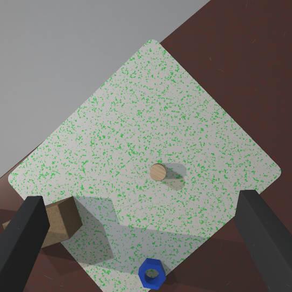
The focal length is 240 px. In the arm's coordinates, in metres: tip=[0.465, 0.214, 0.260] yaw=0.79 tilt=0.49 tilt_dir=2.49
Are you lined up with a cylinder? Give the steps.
Cylinder: pixel (158, 172)
Going straight down, the gripper lands at: (151, 165)
Error right in the image ~ 0.010 m
Error up in the image ~ -0.009 m
Image right, in the arm's axes = (cos(yaw), sin(yaw)) = (cos(0.79), sin(0.79)) = (0.704, 0.710)
Image up, in the arm's axes = (-sin(yaw), cos(yaw)) = (-0.710, 0.704)
Move = error right * image right + error up * image up = 0.010 * (0.704, 0.710) + (-0.009) * (-0.710, 0.704) = (0.013, 0.001) m
Target = tip + move = (0.465, 0.214) + (0.013, 0.001) = (0.478, 0.215) m
Length of the move = sqrt(0.013**2 + 0.001**2) = 0.013 m
Lined up (within 0.02 m)? 0.013 < 0.02, so yes
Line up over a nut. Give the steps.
Nut: pixel (151, 280)
Going straight down, the gripper lands at: (151, 165)
Error right in the image ~ -0.007 m
Error up in the image ~ -0.187 m
Image right, in the arm's axes = (cos(yaw), sin(yaw)) = (cos(0.79), sin(0.79)) = (0.704, 0.710)
Image up, in the arm's axes = (-sin(yaw), cos(yaw)) = (-0.710, 0.704)
Move = error right * image right + error up * image up = -0.007 * (0.704, 0.710) + (-0.187) * (-0.710, 0.704) = (0.128, -0.137) m
Target = tip + move = (0.465, 0.214) + (0.128, -0.137) = (0.593, 0.077) m
Length of the move = sqrt(0.128**2 + (-0.137)**2) = 0.187 m
Lined up to begin with (within 0.02 m)? 0.187 >= 0.02, so no
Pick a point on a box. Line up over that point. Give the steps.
Box: pixel (60, 221)
Going straight down, the gripper lands at: (151, 165)
Error right in the image ~ -0.133 m
Error up in the image ~ -0.073 m
Image right, in the arm's axes = (cos(yaw), sin(yaw)) = (cos(0.79), sin(0.79)) = (0.704, 0.710)
Image up, in the arm's axes = (-sin(yaw), cos(yaw)) = (-0.710, 0.704)
Move = error right * image right + error up * image up = -0.133 * (0.704, 0.710) + (-0.073) * (-0.710, 0.704) = (-0.042, -0.146) m
Target = tip + move = (0.465, 0.214) + (-0.042, -0.146) = (0.423, 0.068) m
Length of the move = sqrt((-0.042)**2 + (-0.146)**2) = 0.152 m
Lined up to begin with (within 0.02 m)? 0.152 >= 0.02, so no
